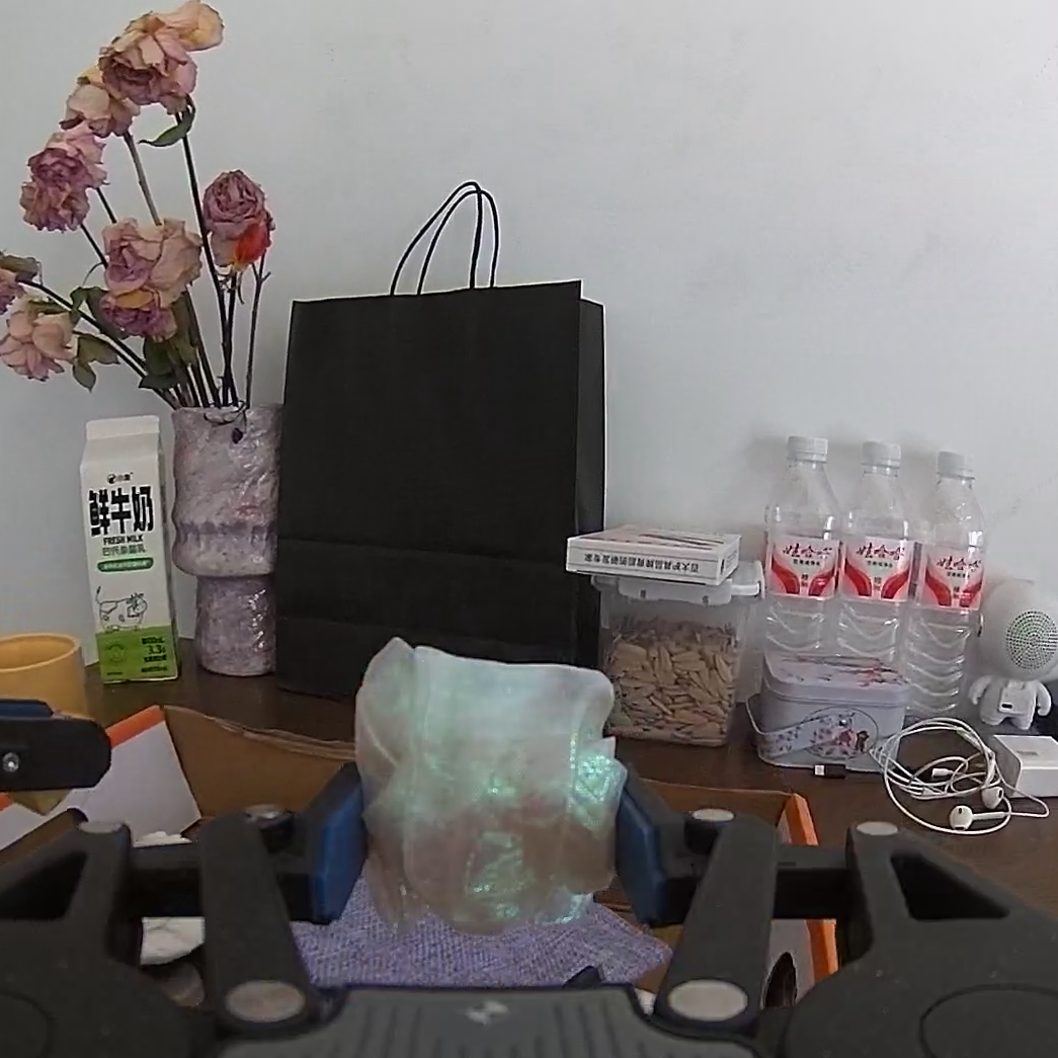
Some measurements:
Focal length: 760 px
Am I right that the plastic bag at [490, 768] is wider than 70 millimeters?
No.
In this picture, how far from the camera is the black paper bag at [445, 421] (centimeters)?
53.8 centimeters.
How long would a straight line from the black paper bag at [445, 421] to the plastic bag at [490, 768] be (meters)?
0.449 meters.
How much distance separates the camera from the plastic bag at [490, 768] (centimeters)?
12.0 centimeters.
